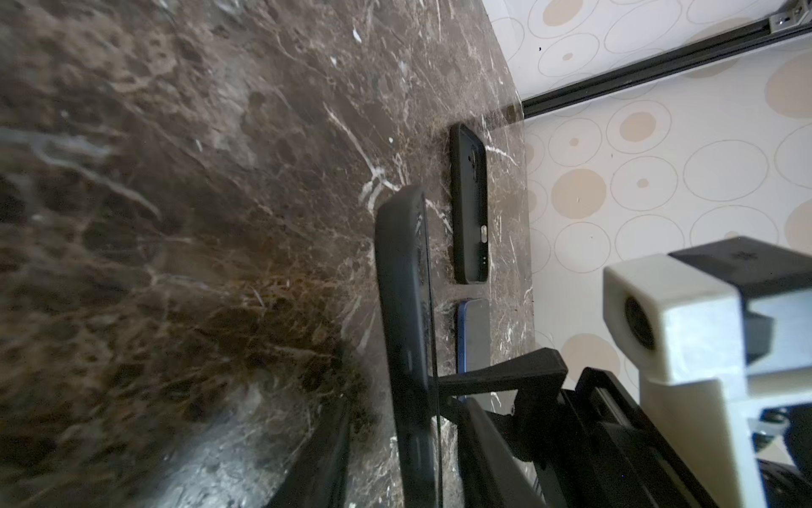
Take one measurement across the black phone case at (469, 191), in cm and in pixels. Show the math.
True size ≈ 15.3 cm
Endpoints: (467, 128), (472, 283)
Apparent size = √((472 − 467)² + (283 − 128)²) = 155 px
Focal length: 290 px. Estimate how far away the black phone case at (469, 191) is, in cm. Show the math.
Depth = focal length × true size / apparent size = 290 × 15.3 / 155 = 28.6 cm
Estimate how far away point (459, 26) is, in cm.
31.7
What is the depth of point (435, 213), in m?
0.239
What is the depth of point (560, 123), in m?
0.658
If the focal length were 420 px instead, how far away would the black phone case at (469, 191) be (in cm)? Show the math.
Depth = focal length × true size / apparent size = 420 × 15.3 / 155 = 41.5 cm
